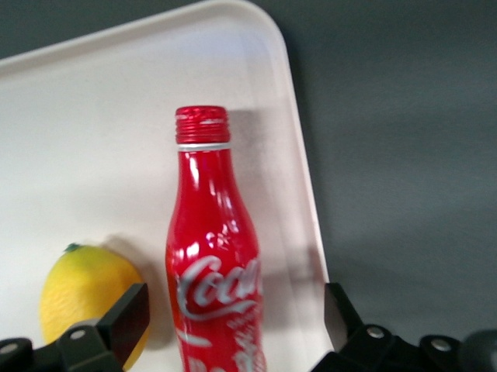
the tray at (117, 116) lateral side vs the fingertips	Left
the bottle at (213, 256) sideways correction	Left 0.8 centimeters
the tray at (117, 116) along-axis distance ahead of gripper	4.4 centimeters
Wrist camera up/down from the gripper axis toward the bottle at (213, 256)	Up
